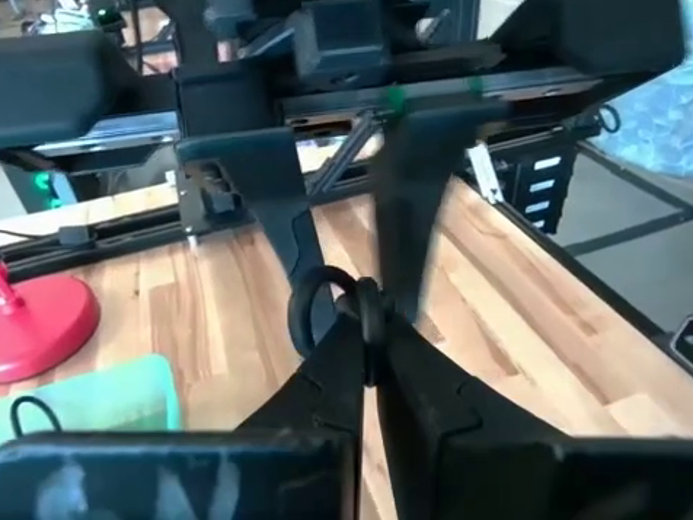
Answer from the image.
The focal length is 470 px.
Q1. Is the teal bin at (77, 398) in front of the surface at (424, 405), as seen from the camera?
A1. No.

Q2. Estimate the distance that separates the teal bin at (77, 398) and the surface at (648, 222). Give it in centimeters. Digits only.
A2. 251

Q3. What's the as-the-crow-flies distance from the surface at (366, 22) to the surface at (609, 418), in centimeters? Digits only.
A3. 43

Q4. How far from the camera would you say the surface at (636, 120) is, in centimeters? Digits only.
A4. 282

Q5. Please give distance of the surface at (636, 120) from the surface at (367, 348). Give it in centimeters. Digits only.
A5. 333

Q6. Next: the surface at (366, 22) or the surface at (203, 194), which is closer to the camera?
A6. surface at (366, 22)

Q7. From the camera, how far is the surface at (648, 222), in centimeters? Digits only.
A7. 226

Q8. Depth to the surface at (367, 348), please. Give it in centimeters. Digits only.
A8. 9

